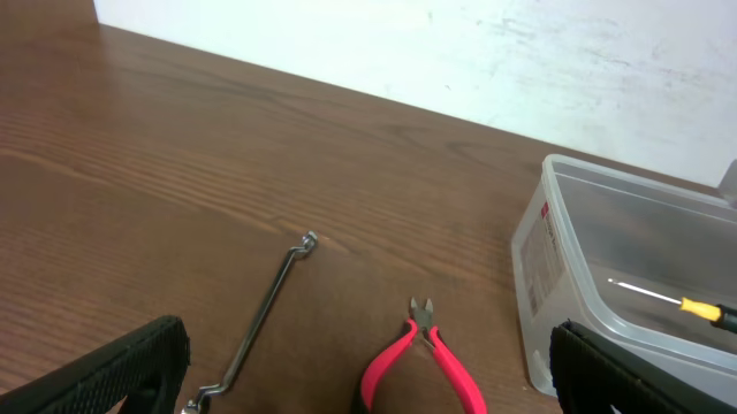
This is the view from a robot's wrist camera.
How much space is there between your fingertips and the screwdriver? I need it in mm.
329
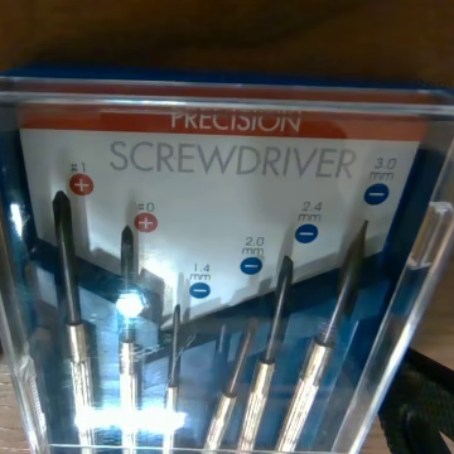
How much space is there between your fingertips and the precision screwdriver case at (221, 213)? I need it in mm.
44
